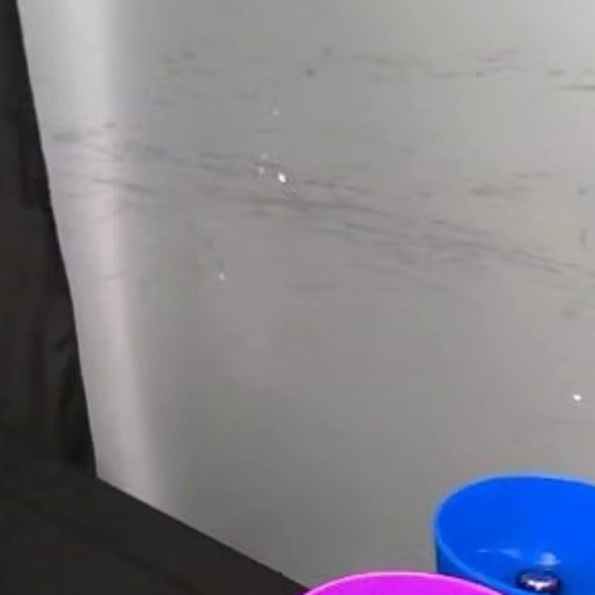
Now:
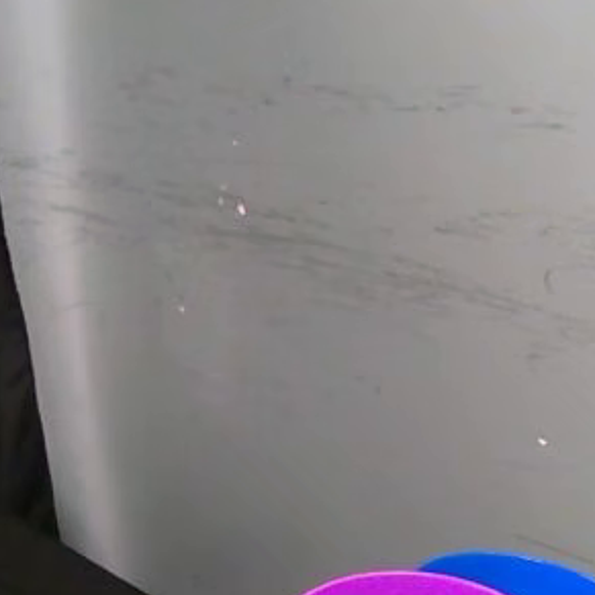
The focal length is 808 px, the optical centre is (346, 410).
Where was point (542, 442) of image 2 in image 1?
[576, 398]
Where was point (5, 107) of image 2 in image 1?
[50, 82]
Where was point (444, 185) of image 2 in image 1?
[482, 148]
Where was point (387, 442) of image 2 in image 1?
[424, 402]
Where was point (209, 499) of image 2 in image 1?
[247, 463]
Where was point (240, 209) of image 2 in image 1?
[280, 177]
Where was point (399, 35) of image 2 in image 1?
[440, 2]
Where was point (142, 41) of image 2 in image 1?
[185, 15]
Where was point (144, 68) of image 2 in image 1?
[187, 41]
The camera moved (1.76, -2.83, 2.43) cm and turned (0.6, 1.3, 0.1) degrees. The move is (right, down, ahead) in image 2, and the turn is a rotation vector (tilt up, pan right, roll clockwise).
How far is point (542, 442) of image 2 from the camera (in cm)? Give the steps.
In image 1: (576, 398)
Lens distortion: small
Corrected for the turn = (576, 398) rotated by (-0.6, -1.3, -0.1) degrees = (556, 406)
Disparity in y = 406 - 442 = -36 px
Pixels from centre = 406 - 410 = -4 px
Depth = (focal length * move down - pixels from centre * move ahead) / disparity = (808 * (-2.83) - (-4) * 2.43) / (-36) = (-2286.64 - (-9.72)) / (-36) = -2276.92 / (-36) = 63.2 cm
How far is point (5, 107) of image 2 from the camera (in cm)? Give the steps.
In image 1: (50, 82)
Lens distortion: small
Corrected for the turn = (50, 82) rotated by (-0.6, -1.3, -0.1) degrees = (30, 90)
Disparity in x = 30 - 5 = 25 px
Pixels from centre = 30 - 346 = -316 px
Depth = (focal length * move right - pixels from centre * move ahead) / disparity = (808 * 1.76 - (-316) * 2.43) / 25 = (1422.08 - (-767.88)) / 25 = 2189.96 / 25 = 87.6 cm
